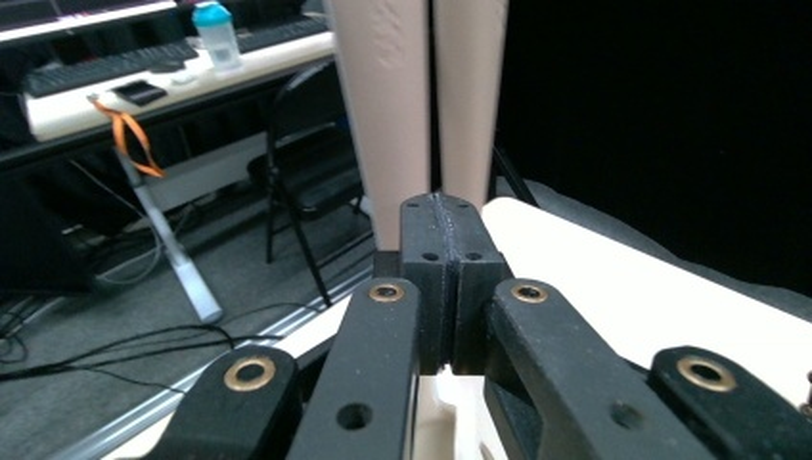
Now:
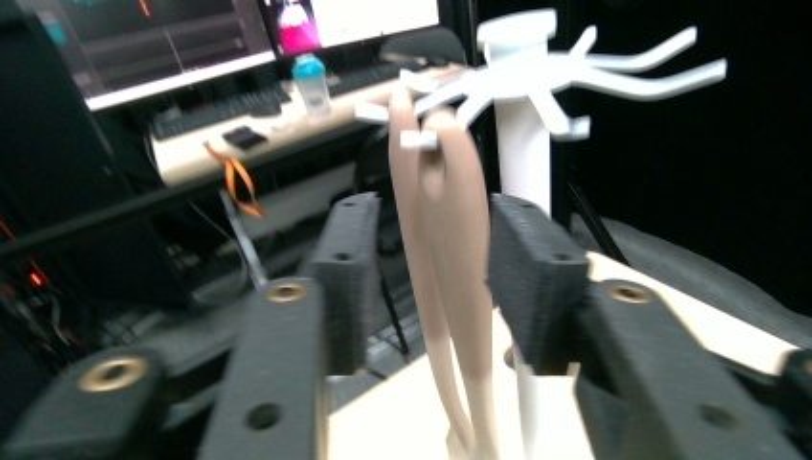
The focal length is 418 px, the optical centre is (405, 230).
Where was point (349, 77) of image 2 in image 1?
[262, 31]
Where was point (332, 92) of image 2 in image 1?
[243, 47]
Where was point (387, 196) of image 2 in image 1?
[309, 160]
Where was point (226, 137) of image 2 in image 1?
[117, 90]
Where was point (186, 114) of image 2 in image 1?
[70, 68]
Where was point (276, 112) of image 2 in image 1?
[180, 67]
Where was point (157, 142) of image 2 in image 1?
[33, 99]
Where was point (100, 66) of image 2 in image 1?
out of view
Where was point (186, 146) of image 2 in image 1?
[67, 100]
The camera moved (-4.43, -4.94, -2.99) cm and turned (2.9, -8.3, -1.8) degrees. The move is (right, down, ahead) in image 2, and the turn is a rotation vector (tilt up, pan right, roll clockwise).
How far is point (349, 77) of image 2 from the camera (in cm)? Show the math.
Same point in image 1: (262, 31)
Lens distortion: small
With the camera's turn undone = (262, 31) rotated by (-2.9, 8.3, 1.8) degrees = (335, 60)
Shift in y = 60 − 77 = -17 px
Pixels from centre = 60 − 230 = -170 px
Depth = (focal length × move down − pixels from centre × move ahead) ÷ shift = (418 × (-4.94) − (-170) × (-2.99)) ÷ (-17) = (-2064.92 − 508.3) ÷ (-17) = -2573.22 ÷ (-17) = 151.4 cm
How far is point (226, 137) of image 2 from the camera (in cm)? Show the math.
Same point in image 1: (117, 90)
Lens distortion: small
With the camera's turn undone = (117, 90) rotated by (-2.9, 8.3, 1.8) degrees = (206, 116)
Shift in y = 116 − 137 = -21 px
Pixels from centre = 116 − 230 = -114 px
Depth = (focal length × move down − pixels from centre × move ahead) ÷ shift = (418 × (-4.94) − (-114) × (-2.99)) ÷ (-21) = (-2064.92 − 340.86) ÷ (-21) = -2405.78 ÷ (-21) = 114.6 cm
